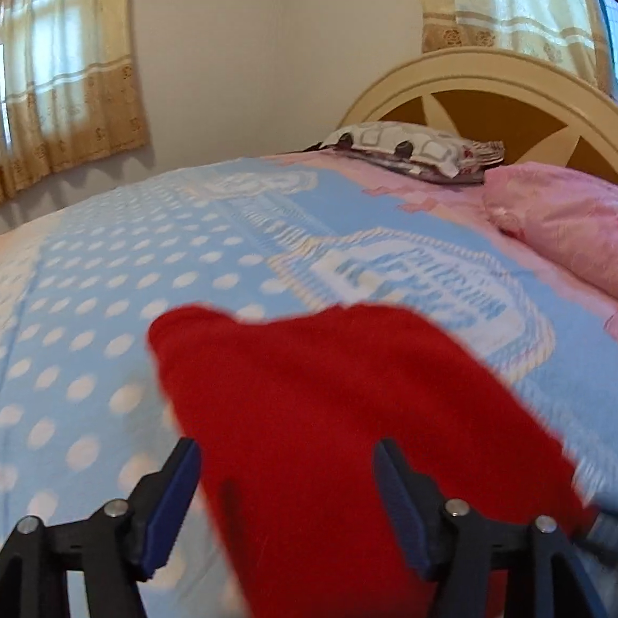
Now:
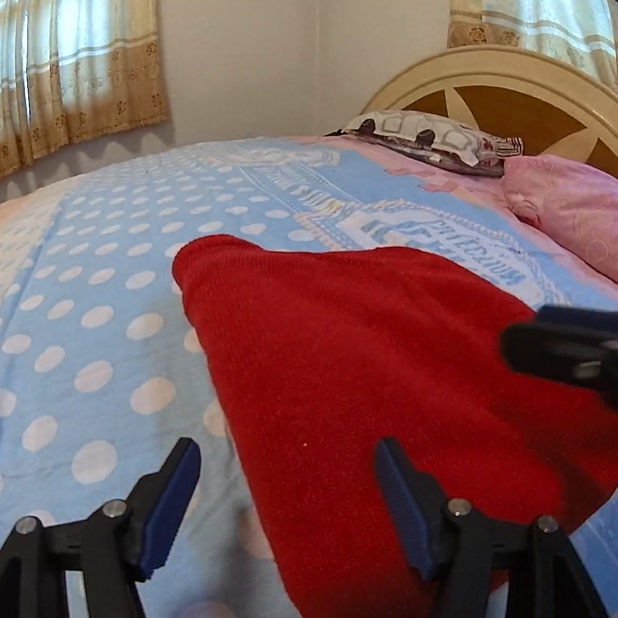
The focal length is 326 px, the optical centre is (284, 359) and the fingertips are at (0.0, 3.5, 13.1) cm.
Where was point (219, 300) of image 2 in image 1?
[192, 379]
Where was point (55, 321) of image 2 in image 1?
[42, 390]
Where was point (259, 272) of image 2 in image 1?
[230, 347]
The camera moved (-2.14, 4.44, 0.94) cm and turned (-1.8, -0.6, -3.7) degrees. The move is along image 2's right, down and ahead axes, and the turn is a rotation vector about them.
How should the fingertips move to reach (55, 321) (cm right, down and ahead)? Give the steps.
Match in image 1: (42, 390)
Lens distortion: too large to triangulate
Estimated depth: about 25.5 cm
Right of the camera: about -22.0 cm
Down from the camera: about -3.6 cm
From the fingertips = (right, down, depth) - fingertips = (-22.0, -3.6, 25.5) - (0.0, 3.5, 13.1) = (-22.0, -7.1, 12.4) cm
Is that point where the fingertips would close? no
